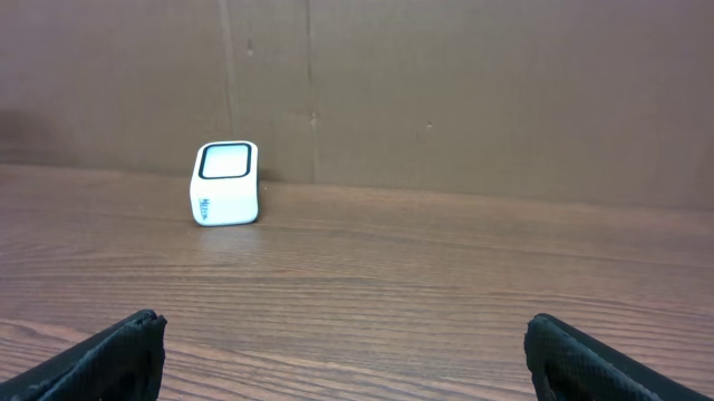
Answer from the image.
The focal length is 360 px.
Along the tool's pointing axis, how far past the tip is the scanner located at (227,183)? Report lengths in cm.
39.4 centimetres

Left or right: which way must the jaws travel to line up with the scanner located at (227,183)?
Left

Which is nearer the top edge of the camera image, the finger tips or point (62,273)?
Point (62,273)

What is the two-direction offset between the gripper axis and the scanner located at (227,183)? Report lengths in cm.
Left 17.9 centimetres; down 11.7 centimetres

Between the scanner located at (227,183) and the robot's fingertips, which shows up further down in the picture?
The robot's fingertips

